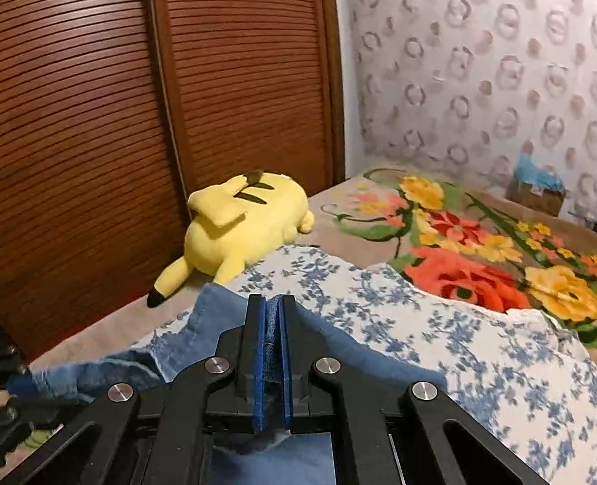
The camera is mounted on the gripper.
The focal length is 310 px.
Compute the depth of the jeans at pixel column 217, row 315 in camera coordinates. I need it in centimeters. Answer in a sentence. -> The picture puts the jeans at pixel column 217, row 315 at a depth of 33.0 cm.
What's the distance between the jeans at pixel column 217, row 315 and the louvred wooden wardrobe doors at pixel column 70, row 107? I need it in centimeters. Answer in a sentence. -> The 3D distance between the jeans at pixel column 217, row 315 and the louvred wooden wardrobe doors at pixel column 70, row 107 comes to 61.7 cm.
Does the spot at column 426, row 278 appear deeper in the image than the louvred wooden wardrobe doors at pixel column 70, row 107? -> Yes.
Between the spot at column 88, row 172 and the spot at column 327, row 249, which is at greater depth? Answer in a sentence. -> Comparing the spot at column 88, row 172 with the spot at column 327, row 249, the object at greater depth is the spot at column 327, row 249.
